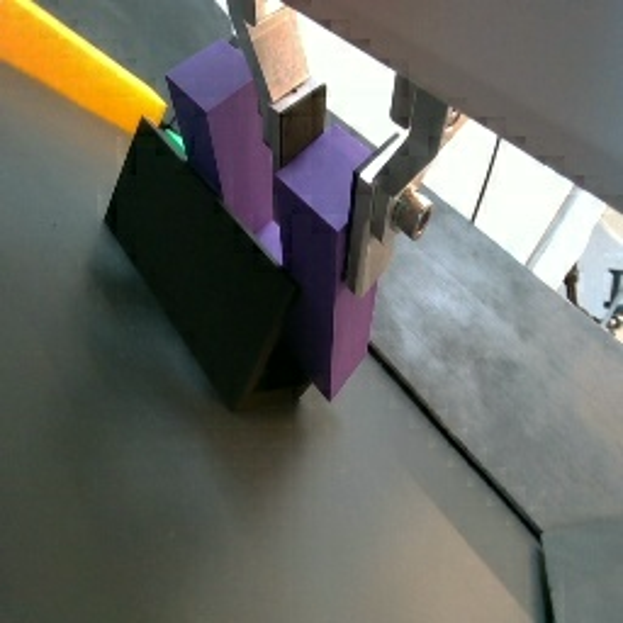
Q1. The spot at pixel (x=217, y=602) nearer to the lens than the spot at pixel (x=215, y=37)? (yes/no)
A1. Yes.

Q2. Depth reading at the spot at pixel (x=332, y=169) in metres? No need to be exact. Just the number.
A2. 0.13

Q3. Going by depth from the camera, is the spot at pixel (x=110, y=497) the nearer one relative to the spot at pixel (x=76, y=305)? (yes/no)
A3. Yes.

Q4. I'd like the distance from the camera to the spot at pixel (x=81, y=385). I need it in metres. No need to be exact. Just the number.
A4. 0.12

Q5. Distance of the spot at pixel (x=259, y=570) from the lens in metres? No need to be exact. Just the number.
A5. 0.11

